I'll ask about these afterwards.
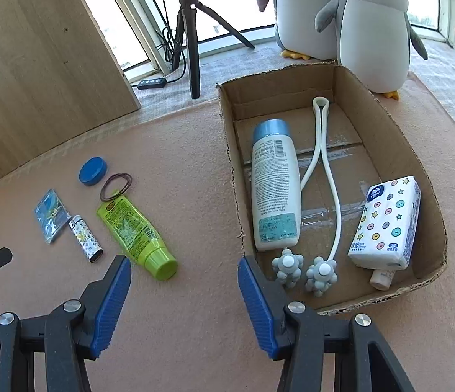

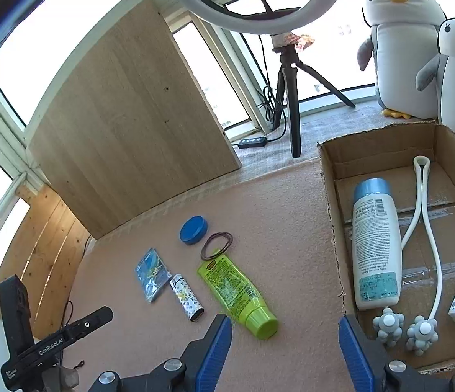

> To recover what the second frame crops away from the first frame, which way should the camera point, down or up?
down
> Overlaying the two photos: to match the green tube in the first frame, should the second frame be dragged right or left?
left
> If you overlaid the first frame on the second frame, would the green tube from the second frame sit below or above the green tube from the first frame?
below
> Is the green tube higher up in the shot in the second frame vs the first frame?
no
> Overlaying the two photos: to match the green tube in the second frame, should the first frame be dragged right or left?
right
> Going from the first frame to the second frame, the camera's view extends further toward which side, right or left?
left
